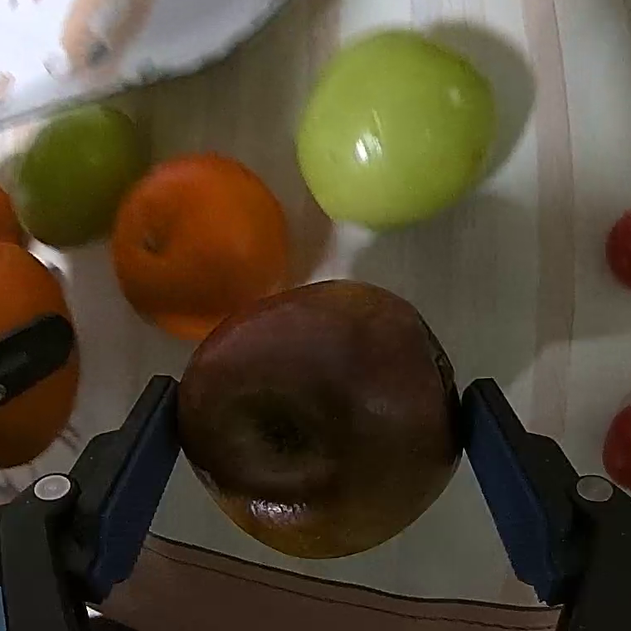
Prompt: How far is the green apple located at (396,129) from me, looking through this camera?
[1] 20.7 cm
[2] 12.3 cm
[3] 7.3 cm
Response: [2]

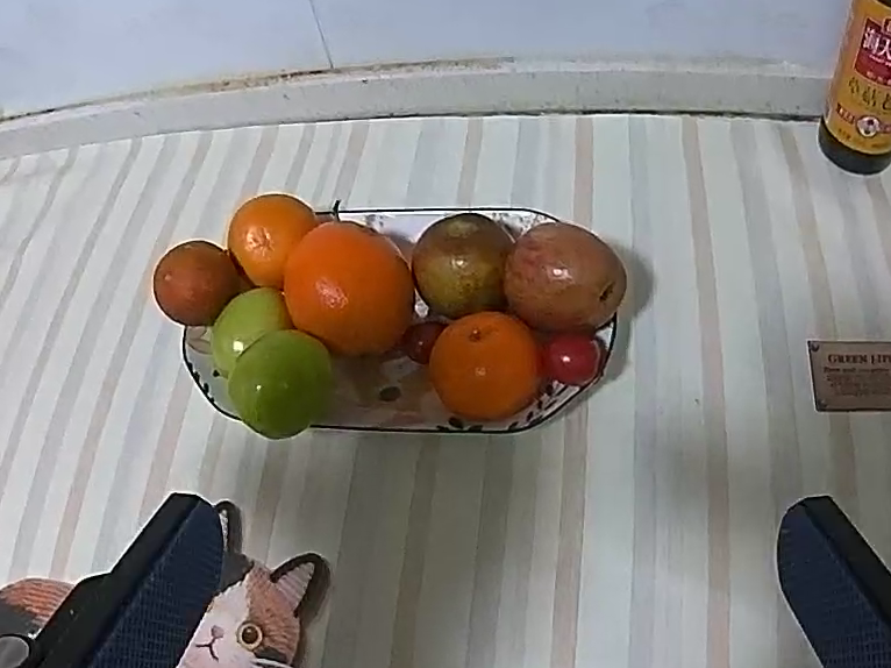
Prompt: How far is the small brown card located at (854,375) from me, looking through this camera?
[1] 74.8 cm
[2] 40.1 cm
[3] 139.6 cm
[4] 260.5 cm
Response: [2]

